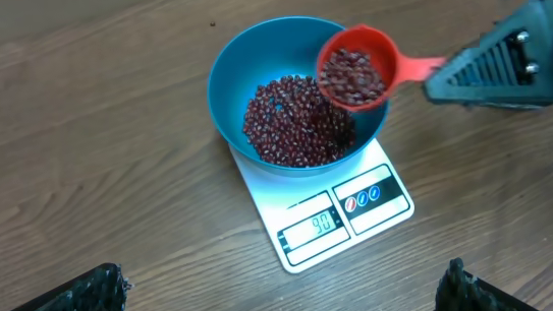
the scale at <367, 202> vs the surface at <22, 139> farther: the surface at <22, 139>
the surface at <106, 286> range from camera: 0.087 metres
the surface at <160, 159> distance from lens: 0.391 metres
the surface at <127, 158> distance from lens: 0.393 metres
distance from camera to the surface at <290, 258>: 0.324 metres
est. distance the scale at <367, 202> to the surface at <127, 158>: 0.278 metres
